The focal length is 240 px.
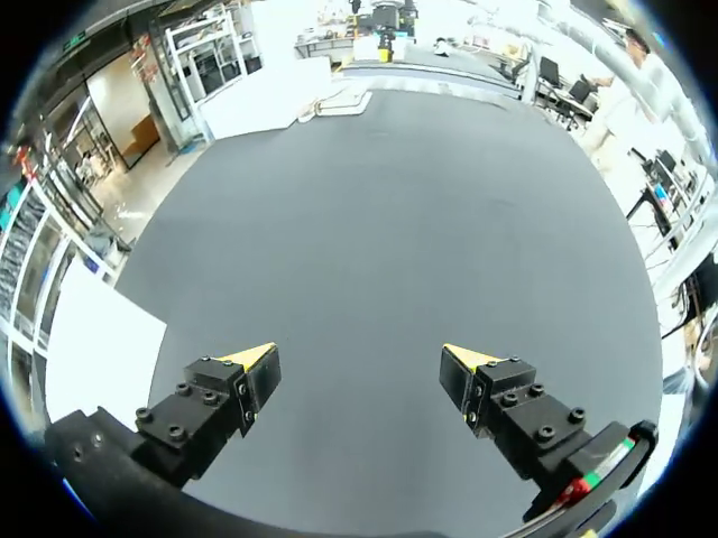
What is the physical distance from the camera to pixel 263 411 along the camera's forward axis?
0.749ft

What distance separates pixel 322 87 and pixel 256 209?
615 millimetres

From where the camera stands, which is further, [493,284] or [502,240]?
[502,240]

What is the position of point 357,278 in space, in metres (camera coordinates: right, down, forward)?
(-0.002, 0.015, 0.311)

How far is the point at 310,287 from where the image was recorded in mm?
310

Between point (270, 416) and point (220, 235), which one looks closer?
point (270, 416)

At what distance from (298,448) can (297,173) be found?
46.7 centimetres

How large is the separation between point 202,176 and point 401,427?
0.69 meters

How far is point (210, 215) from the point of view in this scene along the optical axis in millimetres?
413

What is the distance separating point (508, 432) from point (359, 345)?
0.745 ft

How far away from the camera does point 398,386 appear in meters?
0.24

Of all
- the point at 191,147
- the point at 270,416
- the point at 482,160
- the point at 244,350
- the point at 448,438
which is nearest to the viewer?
the point at 448,438

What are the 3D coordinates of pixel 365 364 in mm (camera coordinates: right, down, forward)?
(8, 110, 253)

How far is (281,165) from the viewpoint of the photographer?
1.544 feet

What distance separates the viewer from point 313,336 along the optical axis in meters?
0.28

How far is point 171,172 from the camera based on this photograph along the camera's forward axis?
2243 mm

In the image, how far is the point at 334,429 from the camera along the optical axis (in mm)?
216

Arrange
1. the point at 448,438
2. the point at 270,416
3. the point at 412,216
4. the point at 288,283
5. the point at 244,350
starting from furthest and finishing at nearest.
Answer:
the point at 412,216
the point at 288,283
the point at 244,350
the point at 270,416
the point at 448,438

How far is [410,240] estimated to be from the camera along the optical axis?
33.6cm

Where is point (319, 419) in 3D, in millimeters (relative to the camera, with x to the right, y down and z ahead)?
(-44, 170, 223)

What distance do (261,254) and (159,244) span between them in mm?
302

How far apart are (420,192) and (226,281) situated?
35.1cm
